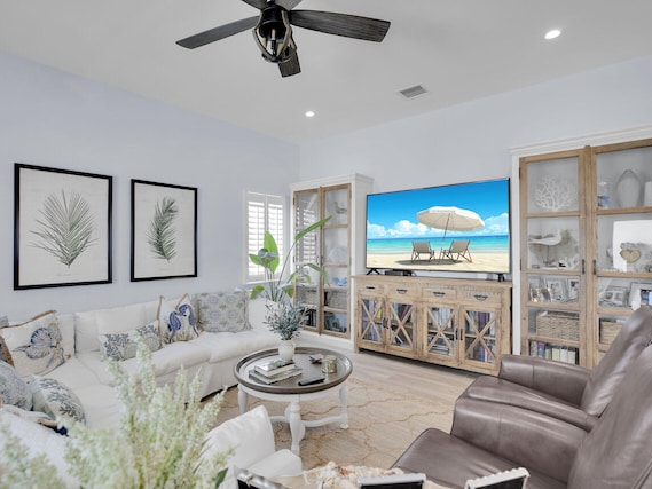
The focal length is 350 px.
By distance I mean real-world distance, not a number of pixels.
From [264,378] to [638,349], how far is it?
1964mm

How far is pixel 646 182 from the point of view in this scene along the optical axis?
2.92 m

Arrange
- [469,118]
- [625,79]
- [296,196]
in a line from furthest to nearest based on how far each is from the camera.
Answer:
[296,196] → [469,118] → [625,79]

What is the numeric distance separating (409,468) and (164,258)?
3.21 m

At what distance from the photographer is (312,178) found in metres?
5.28

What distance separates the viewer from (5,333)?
2.24 meters

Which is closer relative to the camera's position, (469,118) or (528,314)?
(528,314)

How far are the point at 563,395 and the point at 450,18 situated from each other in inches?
97.7

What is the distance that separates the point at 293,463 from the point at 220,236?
11.3ft

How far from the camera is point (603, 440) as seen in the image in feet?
3.53

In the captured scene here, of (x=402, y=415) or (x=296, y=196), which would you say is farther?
(x=296, y=196)

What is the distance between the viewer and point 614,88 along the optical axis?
318 centimetres

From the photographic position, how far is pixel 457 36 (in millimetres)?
2621

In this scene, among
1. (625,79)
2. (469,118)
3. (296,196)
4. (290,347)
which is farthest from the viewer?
(296,196)

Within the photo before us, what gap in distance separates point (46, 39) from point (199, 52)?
1.11m

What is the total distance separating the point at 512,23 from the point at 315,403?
3225 millimetres

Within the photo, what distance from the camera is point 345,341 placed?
451 cm

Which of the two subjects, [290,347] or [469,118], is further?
[469,118]

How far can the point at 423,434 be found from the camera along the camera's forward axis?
1614mm

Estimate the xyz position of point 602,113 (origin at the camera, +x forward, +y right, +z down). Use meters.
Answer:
(3.25, 2.47, -1.17)

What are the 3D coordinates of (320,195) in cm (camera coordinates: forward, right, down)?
(474, -9, -67)

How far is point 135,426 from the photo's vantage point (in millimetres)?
520

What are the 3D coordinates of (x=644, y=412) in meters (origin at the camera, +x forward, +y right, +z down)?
(0.93, 0.82, 0.43)
